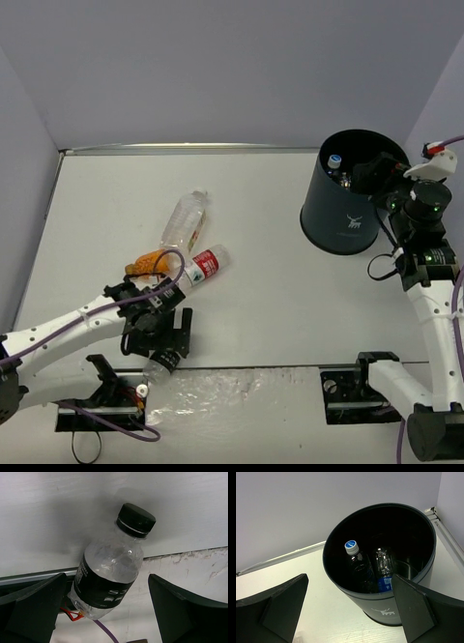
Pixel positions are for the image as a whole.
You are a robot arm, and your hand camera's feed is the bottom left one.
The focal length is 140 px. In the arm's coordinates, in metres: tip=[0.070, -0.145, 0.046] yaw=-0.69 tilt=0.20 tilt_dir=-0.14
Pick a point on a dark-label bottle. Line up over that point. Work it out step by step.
Dark-label bottle: pixel (110, 575)
Going straight down, the gripper lands at: (107, 575)
Offset right in the image: about 0.001 m
Offset up in the image: about 0.021 m
Image right, in the arm's axes = (cos(yaw), sin(yaw)) = (cos(-0.69), sin(-0.69)) = (0.771, -0.637)
Image up, in the arm's axes = (-sin(yaw), cos(yaw)) = (0.637, 0.771)
Move = offset right * image right + offset up * image up = 0.001 * (0.771, -0.637) + 0.021 * (0.637, 0.771) = (0.014, 0.016) m
Goal = tip + move = (0.070, -0.145) + (0.014, 0.016) = (0.084, -0.129) m
Length of the move = sqrt(0.014^2 + 0.016^2) = 0.021 m
Lined up to begin with (within 0.02 m)? 0.021 >= 0.02, so no
